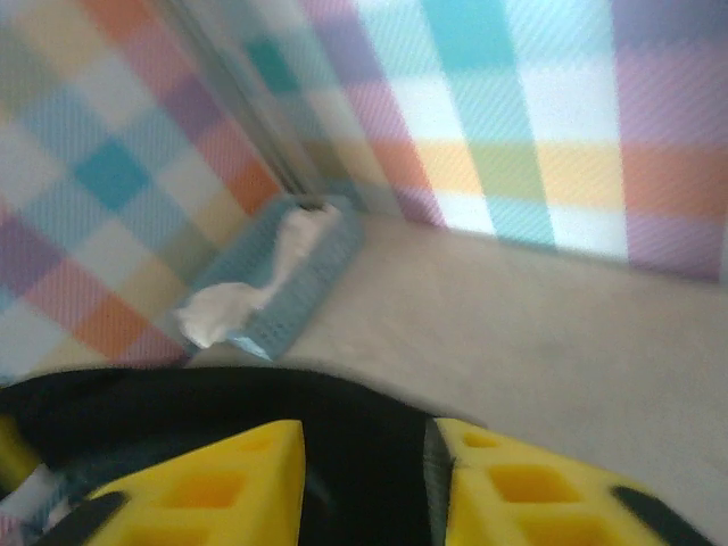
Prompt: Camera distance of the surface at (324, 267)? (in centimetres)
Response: Somewhere near 71.7 centimetres.

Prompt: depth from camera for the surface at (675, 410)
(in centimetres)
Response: The surface at (675, 410) sits about 40.5 centimetres away.

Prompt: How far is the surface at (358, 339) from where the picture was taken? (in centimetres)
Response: 63.5 centimetres, roughly.

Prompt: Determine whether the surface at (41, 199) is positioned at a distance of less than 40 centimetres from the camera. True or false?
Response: False

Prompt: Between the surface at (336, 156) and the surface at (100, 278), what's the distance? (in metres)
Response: I get 0.427 metres.

